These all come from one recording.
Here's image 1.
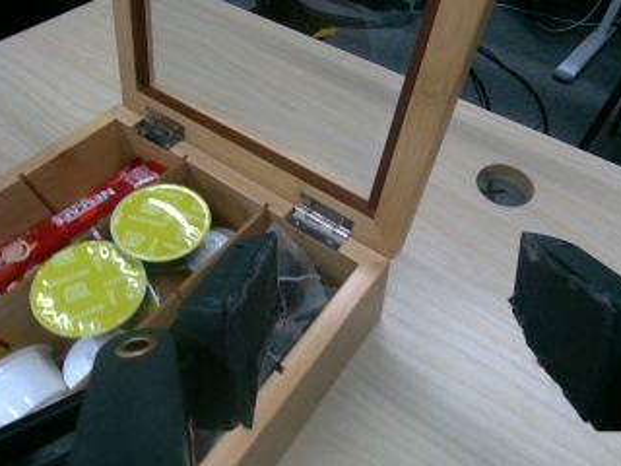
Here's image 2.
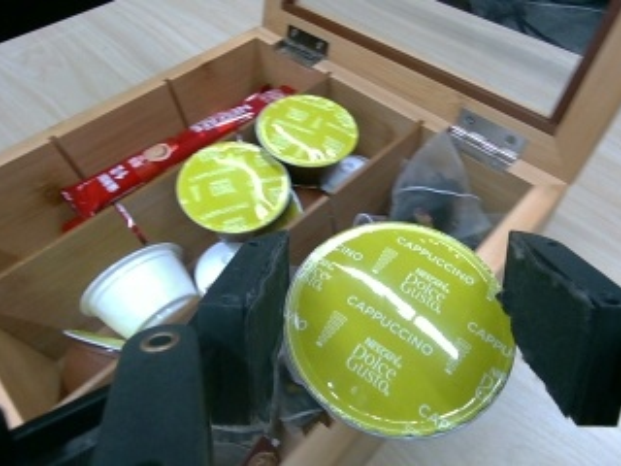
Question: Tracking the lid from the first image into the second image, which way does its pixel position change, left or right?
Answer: right

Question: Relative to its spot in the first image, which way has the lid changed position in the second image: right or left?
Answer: right

